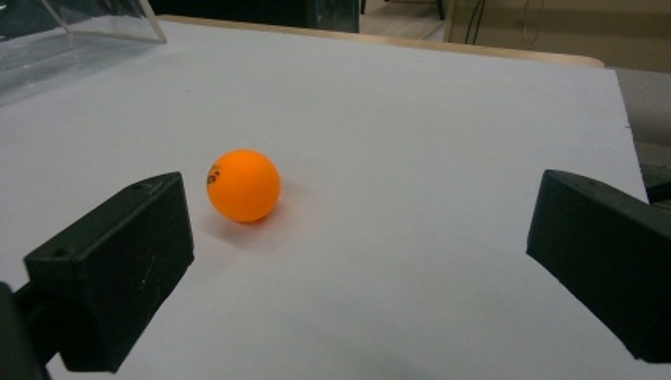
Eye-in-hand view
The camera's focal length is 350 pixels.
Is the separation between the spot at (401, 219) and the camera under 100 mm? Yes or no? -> No
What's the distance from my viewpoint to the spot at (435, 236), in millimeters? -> I'd estimate 182 mm.
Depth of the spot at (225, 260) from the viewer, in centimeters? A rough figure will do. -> Maybe 18 cm.
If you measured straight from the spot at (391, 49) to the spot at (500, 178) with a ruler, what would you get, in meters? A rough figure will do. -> Roughly 0.26 m in a straight line.
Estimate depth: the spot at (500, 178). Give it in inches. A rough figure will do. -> Close to 9 in.
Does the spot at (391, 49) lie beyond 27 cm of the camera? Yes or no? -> Yes
